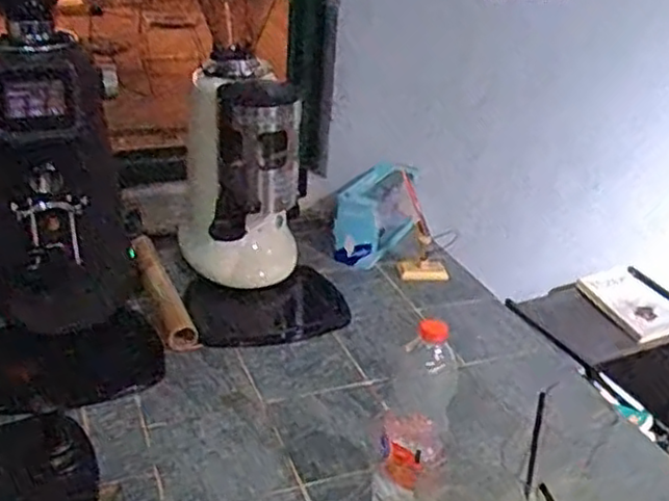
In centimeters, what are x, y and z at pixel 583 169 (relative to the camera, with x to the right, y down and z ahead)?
(63.1, -20.5, 190.4)

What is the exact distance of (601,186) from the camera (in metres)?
1.969

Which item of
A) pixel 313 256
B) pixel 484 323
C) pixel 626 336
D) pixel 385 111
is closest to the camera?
pixel 484 323

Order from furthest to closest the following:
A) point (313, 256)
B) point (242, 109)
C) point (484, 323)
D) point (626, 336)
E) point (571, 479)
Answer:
point (626, 336) → point (313, 256) → point (484, 323) → point (242, 109) → point (571, 479)

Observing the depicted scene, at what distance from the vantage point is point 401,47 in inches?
55.15

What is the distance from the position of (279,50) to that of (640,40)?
91.8 centimetres

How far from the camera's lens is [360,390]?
39.68 inches

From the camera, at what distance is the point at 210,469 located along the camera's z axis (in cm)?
85.3

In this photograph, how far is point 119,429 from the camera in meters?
0.907

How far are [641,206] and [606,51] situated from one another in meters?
0.563

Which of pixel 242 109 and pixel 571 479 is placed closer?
pixel 571 479

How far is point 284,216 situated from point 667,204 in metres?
1.375

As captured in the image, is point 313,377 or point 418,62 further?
point 418,62

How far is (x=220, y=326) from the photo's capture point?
1.232 meters

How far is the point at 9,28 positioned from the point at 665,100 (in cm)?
156.8

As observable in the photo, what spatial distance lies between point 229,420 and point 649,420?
1342mm

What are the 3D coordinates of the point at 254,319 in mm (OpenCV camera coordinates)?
(-135, 117, 1242)

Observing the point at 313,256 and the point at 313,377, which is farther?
the point at 313,256

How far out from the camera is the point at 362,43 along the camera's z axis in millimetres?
1381

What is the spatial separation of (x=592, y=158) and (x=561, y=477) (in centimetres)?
133.3

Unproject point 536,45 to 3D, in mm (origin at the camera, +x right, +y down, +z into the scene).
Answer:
(429, -437, 1589)

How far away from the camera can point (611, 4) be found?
163.3 centimetres

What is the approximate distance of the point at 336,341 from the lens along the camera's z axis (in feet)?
3.643
